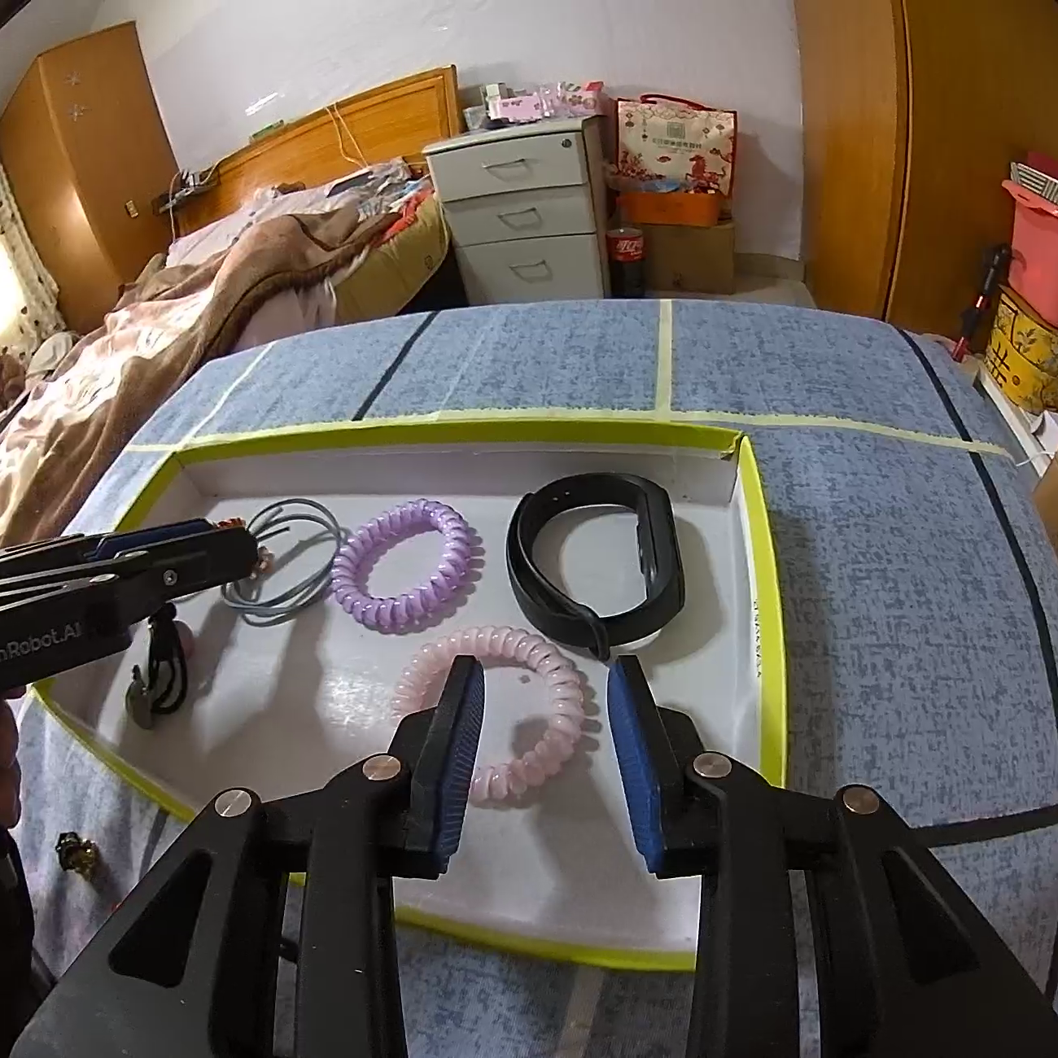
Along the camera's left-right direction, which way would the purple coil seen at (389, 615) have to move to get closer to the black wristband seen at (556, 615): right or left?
right

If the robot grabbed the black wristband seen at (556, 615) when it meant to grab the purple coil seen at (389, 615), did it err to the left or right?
right

